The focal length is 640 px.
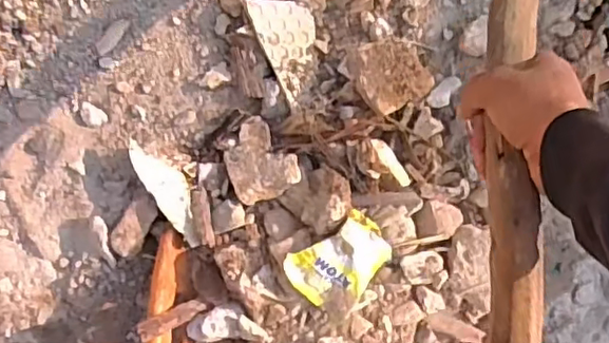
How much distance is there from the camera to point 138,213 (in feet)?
2.532

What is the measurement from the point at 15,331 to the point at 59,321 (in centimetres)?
5.3

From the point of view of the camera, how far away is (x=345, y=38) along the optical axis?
0.792 metres

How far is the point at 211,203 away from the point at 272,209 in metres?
0.073

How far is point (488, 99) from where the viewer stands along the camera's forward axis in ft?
1.452

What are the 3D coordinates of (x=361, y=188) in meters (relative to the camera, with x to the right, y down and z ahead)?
(0.067, 0.020, 0.749)

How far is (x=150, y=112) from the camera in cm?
79.4

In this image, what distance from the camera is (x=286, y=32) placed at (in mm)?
775

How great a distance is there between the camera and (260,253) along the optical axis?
2.441ft

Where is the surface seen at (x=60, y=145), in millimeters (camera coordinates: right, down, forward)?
(-293, -31, 785)

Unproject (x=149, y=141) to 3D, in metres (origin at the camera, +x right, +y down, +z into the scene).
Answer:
(-0.190, -0.036, 0.798)

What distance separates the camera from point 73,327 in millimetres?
802

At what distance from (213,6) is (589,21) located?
0.458 meters

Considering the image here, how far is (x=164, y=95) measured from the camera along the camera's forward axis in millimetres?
795

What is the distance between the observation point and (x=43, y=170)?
31.05 inches

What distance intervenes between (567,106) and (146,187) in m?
0.499

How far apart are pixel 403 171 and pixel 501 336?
14.74 inches

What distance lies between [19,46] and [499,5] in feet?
1.799
